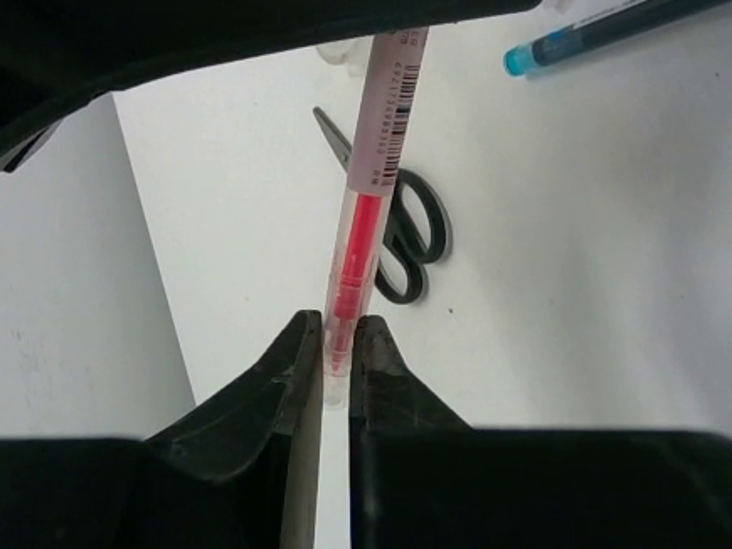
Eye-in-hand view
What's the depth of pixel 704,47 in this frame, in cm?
About 17.0 cm.
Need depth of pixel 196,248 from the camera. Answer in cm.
About 53.0 cm.
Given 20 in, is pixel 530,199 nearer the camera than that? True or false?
True.
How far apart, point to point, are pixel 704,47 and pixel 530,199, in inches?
About 2.9 in.
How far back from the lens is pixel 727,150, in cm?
About 17.0 cm.
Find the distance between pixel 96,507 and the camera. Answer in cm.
About 3.5 cm.
